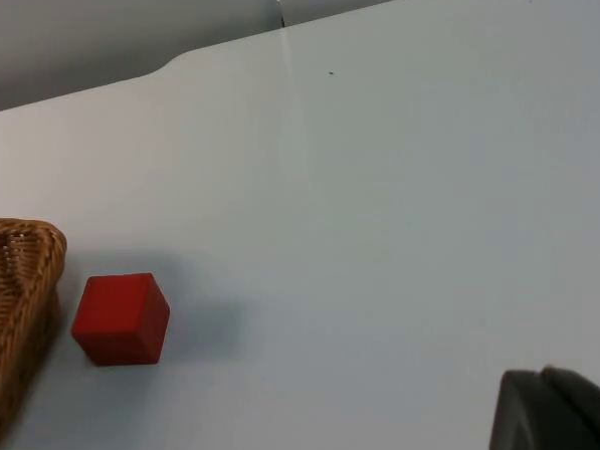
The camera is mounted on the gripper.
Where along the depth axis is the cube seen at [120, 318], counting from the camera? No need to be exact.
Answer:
43 centimetres
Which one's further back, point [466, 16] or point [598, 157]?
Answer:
point [466, 16]
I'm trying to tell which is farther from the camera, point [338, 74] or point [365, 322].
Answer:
point [338, 74]
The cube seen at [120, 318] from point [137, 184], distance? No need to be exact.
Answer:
20 centimetres
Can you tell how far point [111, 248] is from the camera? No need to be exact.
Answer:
55 centimetres
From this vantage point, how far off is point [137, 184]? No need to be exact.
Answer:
60 centimetres
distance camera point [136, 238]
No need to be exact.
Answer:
55 centimetres
